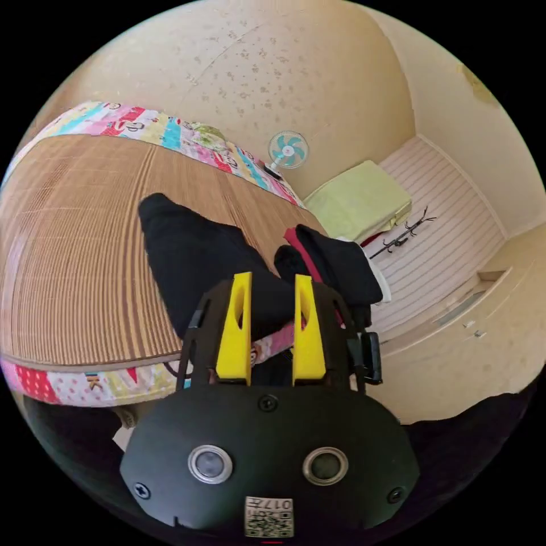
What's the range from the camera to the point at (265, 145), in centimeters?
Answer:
142 centimeters.
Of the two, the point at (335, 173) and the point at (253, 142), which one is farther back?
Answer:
The point at (335, 173).
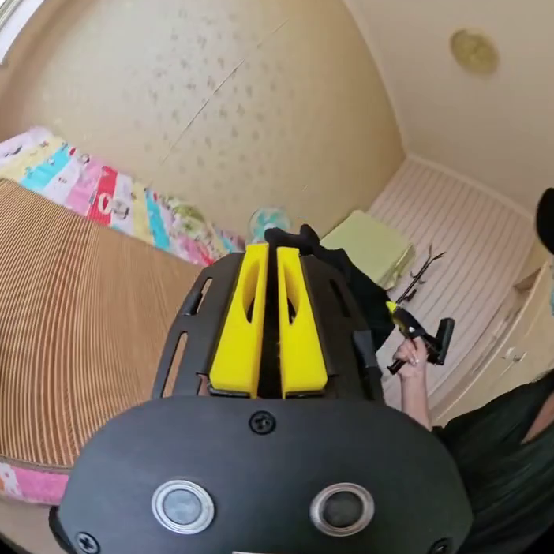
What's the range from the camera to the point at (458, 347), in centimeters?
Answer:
227 centimeters.
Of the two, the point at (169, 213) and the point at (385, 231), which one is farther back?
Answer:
The point at (385, 231).
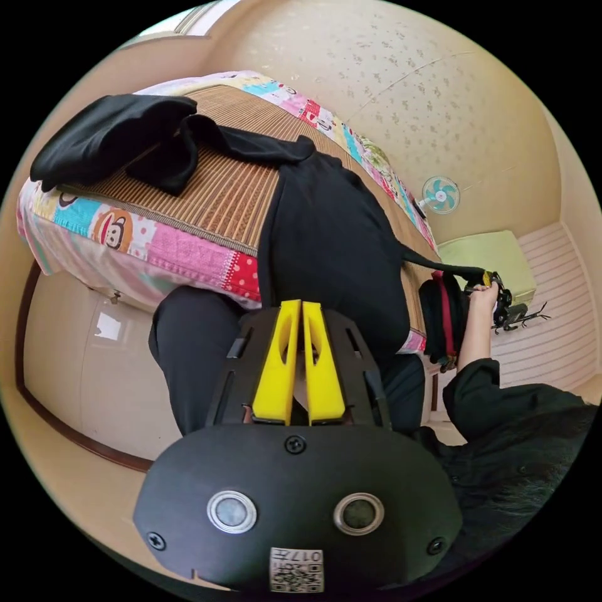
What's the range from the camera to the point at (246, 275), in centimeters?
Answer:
28 centimeters.
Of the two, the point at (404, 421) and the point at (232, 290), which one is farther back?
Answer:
The point at (404, 421).
